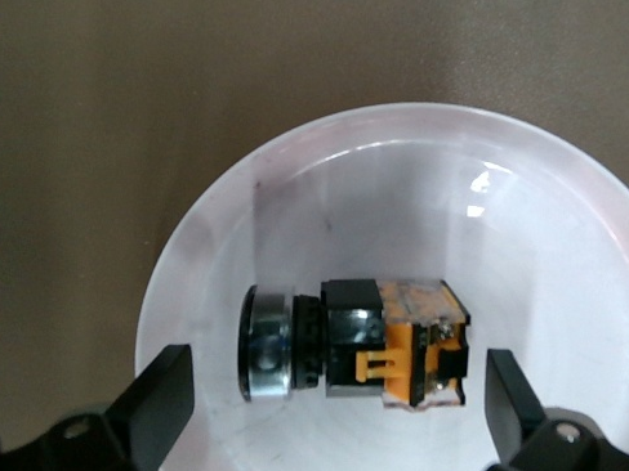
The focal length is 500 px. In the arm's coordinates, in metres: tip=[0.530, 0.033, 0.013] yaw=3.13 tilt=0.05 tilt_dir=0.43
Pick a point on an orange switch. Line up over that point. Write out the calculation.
Orange switch: at (355, 341)
Spot straight below the gripper: (344, 360)
Gap right in the picture ~ 0.006 m
Gap up in the picture ~ 0.016 m
Picture right, in the arm's axes = (cos(yaw), sin(yaw)) = (cos(3.13), sin(3.13)) = (-1.000, 0.012)
Picture up, in the arm's axes = (-sin(yaw), cos(yaw)) = (-0.012, -1.000)
Move = gap right * picture right + gap up * picture up = 0.006 * (-1.000, 0.012) + 0.016 * (-0.012, -1.000) = (-0.006, -0.016) m
Goal = tip + move = (0.530, 0.033) + (-0.006, -0.016) = (0.524, 0.017) m
Length of the move = sqrt((-0.006)**2 + (-0.016)**2) = 0.017 m
Lined up before the move (within 0.02 m)? 0.017 < 0.02, so yes
